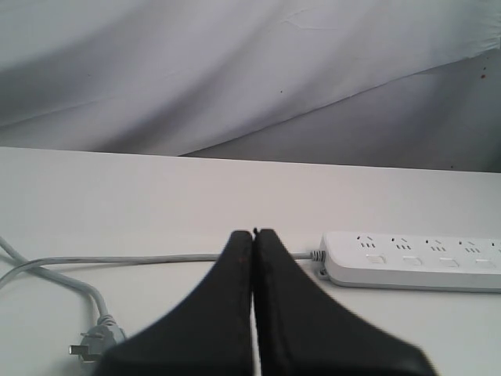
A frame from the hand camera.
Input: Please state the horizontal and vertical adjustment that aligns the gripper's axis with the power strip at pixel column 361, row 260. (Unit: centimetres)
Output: right: 11.9cm / down: 16.5cm
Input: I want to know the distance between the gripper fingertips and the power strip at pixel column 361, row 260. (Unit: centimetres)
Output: roughly 32.6cm
